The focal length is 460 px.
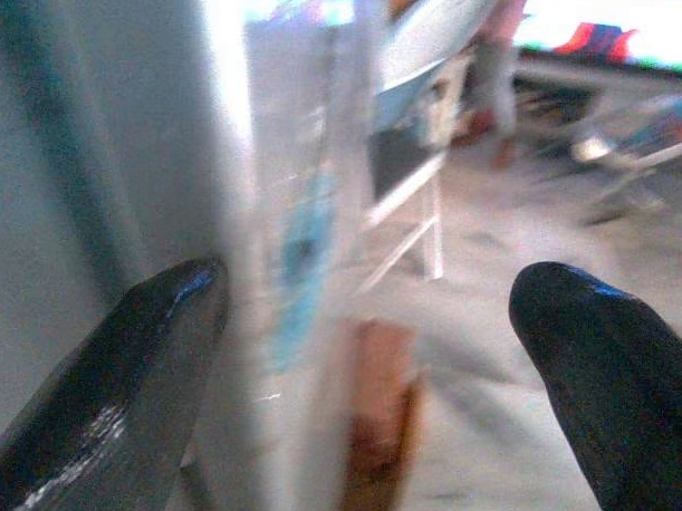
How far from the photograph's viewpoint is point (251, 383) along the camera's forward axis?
0.13 m

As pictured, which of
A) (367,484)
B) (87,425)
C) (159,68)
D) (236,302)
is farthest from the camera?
(367,484)

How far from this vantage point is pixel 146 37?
0.259 feet

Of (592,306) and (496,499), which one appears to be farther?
(496,499)

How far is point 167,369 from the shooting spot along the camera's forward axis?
0.07 meters

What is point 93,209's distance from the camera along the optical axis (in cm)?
10.3

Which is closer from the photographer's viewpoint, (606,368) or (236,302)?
(606,368)

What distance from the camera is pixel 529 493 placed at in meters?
0.81

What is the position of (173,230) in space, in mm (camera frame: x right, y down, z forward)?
(-37, -5, 101)

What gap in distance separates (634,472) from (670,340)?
0.02 m

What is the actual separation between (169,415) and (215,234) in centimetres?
4.1

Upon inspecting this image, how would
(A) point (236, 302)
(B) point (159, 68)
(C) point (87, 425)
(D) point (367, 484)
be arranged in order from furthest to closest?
(D) point (367, 484) > (A) point (236, 302) > (B) point (159, 68) > (C) point (87, 425)

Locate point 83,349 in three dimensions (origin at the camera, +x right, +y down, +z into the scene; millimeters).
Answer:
(-37, 14, 66)

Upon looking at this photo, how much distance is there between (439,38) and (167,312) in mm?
809

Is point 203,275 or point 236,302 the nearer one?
point 203,275

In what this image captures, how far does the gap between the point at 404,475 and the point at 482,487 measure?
0.16 metres

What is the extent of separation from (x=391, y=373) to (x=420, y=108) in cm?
58.7

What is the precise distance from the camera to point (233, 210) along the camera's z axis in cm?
9.7

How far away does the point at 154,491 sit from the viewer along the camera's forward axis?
0.07 m

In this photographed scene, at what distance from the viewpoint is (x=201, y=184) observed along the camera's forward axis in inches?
3.66

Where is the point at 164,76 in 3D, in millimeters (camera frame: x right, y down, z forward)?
(-32, -32, 82)

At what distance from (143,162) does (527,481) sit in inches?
36.73

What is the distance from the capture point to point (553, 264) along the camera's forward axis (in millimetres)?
92
